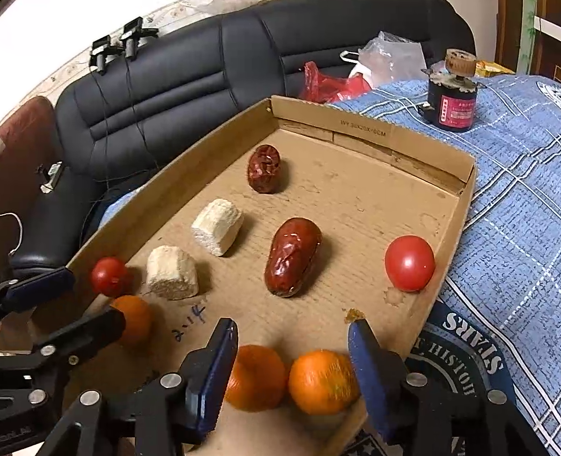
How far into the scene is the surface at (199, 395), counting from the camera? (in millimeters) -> Approximately 68 mm
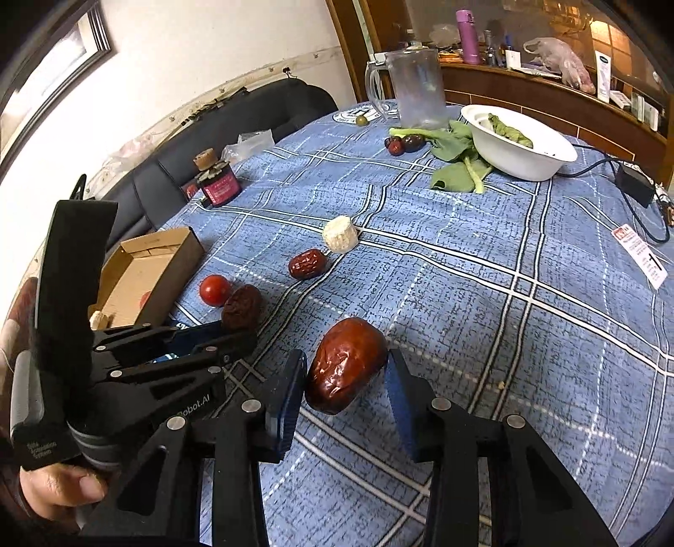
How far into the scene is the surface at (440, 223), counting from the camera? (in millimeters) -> Approximately 211 mm
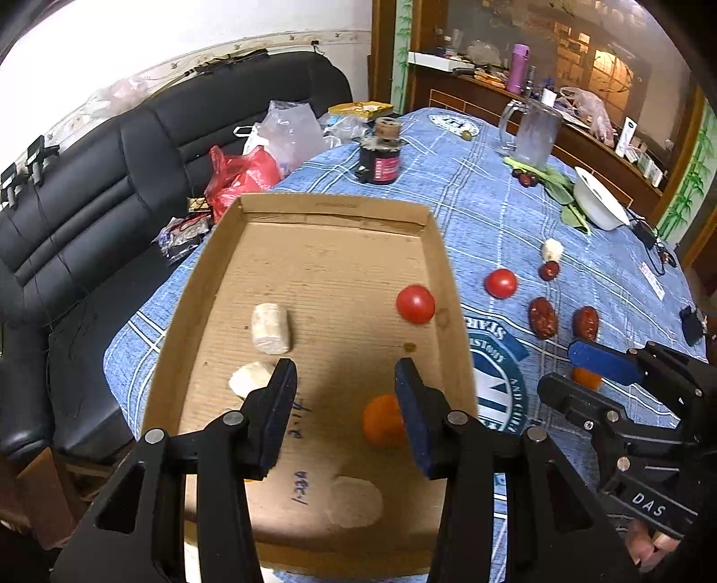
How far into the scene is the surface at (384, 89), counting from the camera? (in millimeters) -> Approximately 1221 mm
